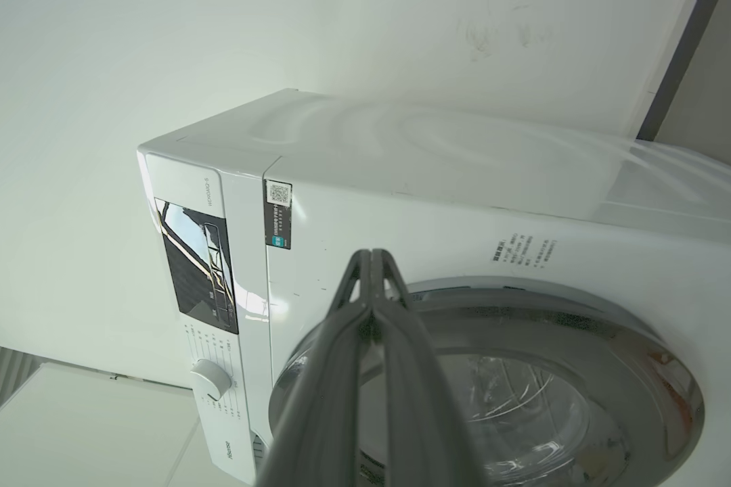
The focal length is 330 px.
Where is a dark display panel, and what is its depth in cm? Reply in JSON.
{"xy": [197, 264], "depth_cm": 35.8}
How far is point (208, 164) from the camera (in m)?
0.306
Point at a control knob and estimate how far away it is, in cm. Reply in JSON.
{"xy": [210, 379], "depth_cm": 43.2}
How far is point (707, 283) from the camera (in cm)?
29.2
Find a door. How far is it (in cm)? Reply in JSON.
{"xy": [545, 406], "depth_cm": 46.2}
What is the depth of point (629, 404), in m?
0.334
